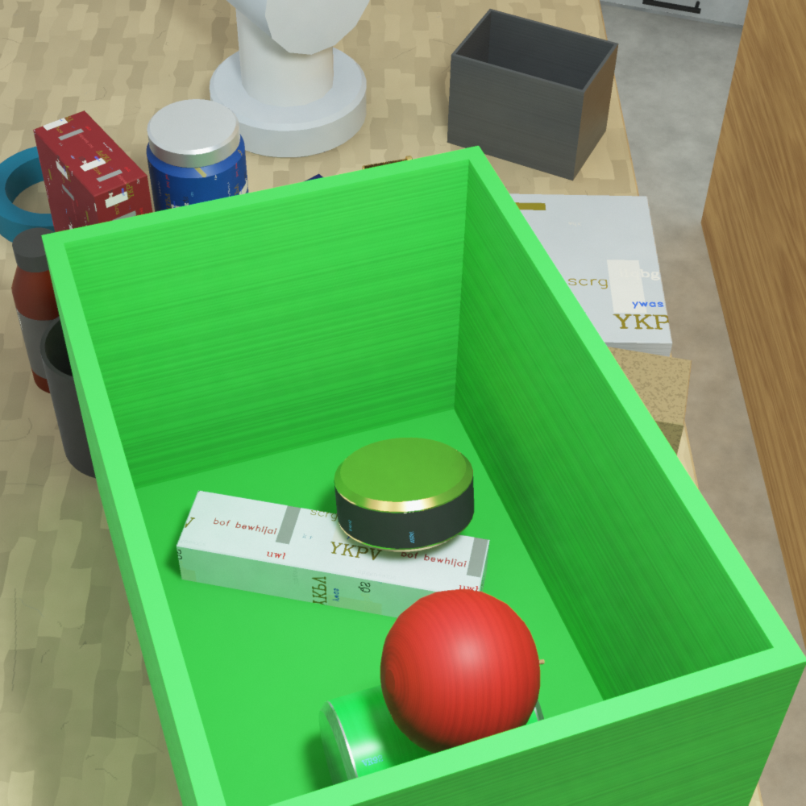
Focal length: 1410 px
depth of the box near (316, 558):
86 centimeters
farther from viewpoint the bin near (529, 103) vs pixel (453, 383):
the bin near (529, 103)
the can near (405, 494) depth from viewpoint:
83 centimeters
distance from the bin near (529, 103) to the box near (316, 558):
47 centimeters
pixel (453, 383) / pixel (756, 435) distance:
121 centimeters
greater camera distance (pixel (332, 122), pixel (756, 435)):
pixel (756, 435)
